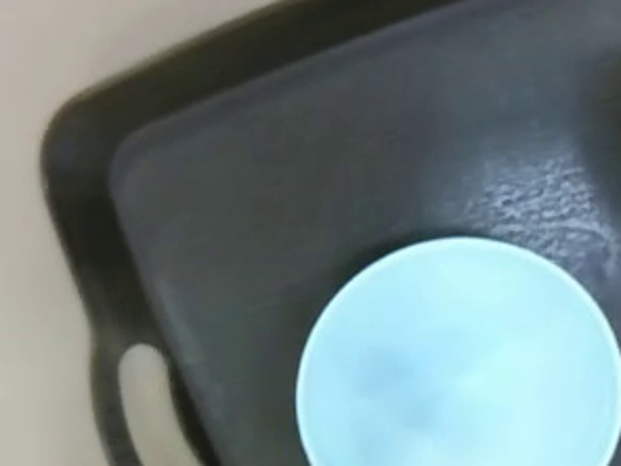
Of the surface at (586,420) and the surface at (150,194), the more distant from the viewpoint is the surface at (150,194).
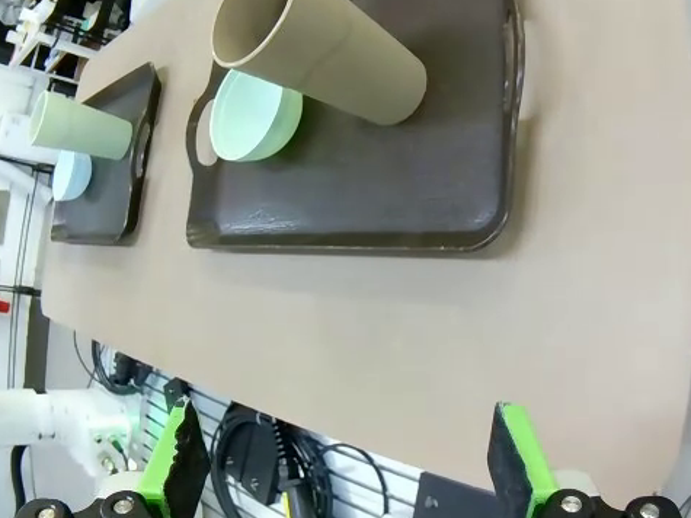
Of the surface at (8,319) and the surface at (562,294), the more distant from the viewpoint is the surface at (8,319).
